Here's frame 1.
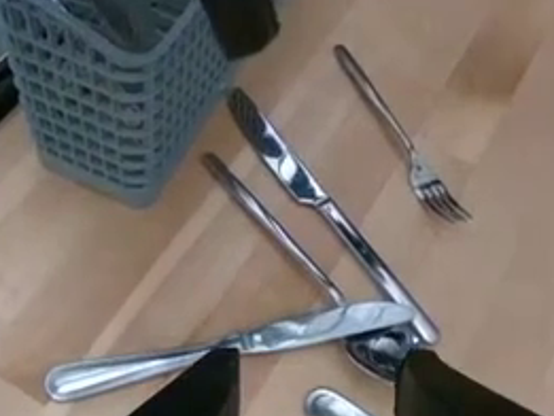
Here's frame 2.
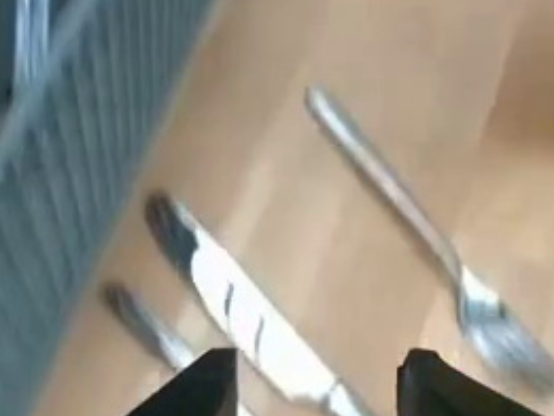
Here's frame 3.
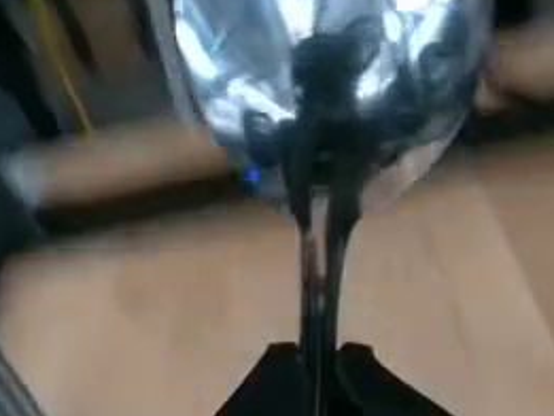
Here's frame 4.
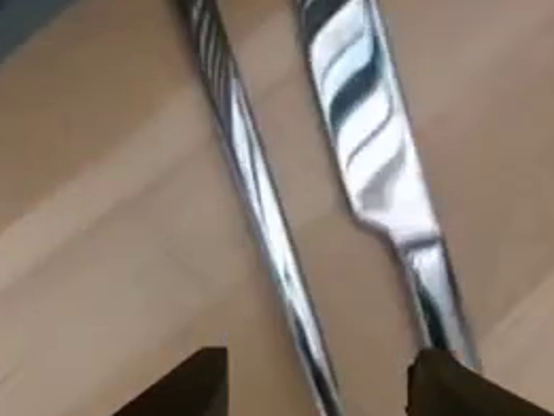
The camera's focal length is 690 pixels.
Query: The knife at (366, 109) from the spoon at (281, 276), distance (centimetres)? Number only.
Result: 4.7
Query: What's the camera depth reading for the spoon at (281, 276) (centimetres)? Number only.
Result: 16.6
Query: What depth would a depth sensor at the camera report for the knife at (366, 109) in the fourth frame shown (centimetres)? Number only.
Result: 17.6
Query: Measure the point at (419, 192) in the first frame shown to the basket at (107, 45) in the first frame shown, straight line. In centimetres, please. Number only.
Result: 23.8
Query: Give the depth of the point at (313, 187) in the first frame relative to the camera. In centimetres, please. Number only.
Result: 45.6
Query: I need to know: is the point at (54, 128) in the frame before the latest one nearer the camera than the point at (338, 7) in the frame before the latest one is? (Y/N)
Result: N.
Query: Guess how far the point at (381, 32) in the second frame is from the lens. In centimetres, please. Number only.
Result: 35.9
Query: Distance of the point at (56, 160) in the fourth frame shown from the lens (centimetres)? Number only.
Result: 16.7
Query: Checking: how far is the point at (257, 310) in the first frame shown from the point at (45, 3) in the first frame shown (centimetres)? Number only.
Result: 20.3
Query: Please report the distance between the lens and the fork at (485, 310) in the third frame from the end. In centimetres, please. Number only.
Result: 29.2
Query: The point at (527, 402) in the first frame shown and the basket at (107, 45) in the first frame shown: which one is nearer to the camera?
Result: basket at (107, 45) in the first frame shown
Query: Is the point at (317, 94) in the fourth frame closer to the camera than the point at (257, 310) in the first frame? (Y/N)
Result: Y.
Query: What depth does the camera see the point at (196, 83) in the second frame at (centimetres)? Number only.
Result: 32.9
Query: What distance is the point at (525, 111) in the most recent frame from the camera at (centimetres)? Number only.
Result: 18.4
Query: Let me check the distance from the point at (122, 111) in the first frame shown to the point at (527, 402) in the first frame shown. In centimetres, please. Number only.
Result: 28.1
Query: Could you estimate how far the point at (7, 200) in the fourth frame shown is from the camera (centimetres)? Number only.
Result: 16.3
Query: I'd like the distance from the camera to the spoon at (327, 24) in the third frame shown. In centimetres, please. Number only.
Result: 9.2
